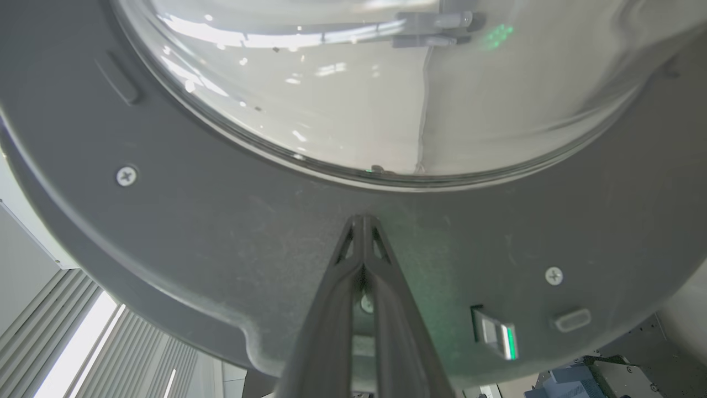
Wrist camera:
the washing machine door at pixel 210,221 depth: 122mm
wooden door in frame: False
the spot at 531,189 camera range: 138mm
